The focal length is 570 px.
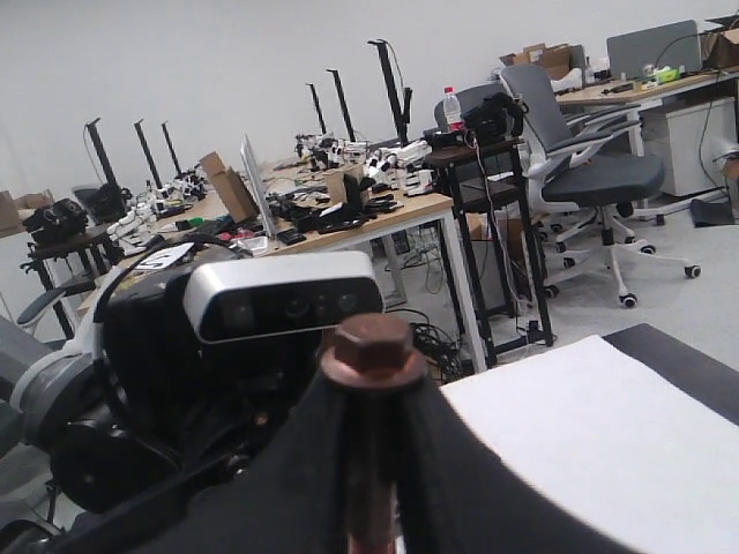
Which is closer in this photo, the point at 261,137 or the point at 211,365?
the point at 211,365

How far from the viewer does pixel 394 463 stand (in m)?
0.100

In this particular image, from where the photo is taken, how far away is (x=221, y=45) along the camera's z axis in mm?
3902

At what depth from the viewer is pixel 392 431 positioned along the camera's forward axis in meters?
0.097

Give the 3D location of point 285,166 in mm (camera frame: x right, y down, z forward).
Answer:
(-583, -578, 3893)

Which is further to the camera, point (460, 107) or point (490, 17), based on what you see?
point (490, 17)

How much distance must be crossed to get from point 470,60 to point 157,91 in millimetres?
2243

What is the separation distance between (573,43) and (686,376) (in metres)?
4.172

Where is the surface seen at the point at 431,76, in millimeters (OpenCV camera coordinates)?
(449, -1286, 4195)

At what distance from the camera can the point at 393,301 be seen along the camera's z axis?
3076 millimetres

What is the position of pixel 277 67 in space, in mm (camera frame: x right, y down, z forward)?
(-653, -1290, 4001)

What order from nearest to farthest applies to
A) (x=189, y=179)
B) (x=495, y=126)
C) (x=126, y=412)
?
(x=126, y=412), (x=495, y=126), (x=189, y=179)

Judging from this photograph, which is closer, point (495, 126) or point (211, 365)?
point (211, 365)

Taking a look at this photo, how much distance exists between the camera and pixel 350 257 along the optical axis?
228 millimetres

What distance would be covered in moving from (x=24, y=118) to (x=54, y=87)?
0.940 feet

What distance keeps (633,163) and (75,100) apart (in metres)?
3.436

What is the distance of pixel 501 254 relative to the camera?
2.441 meters

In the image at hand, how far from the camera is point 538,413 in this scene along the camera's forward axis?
0.659 meters

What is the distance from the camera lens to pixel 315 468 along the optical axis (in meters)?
0.079

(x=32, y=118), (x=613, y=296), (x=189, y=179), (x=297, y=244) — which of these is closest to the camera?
(x=297, y=244)

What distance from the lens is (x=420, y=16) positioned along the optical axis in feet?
13.399

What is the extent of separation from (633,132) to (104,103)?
3.339 m

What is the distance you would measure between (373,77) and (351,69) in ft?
0.554
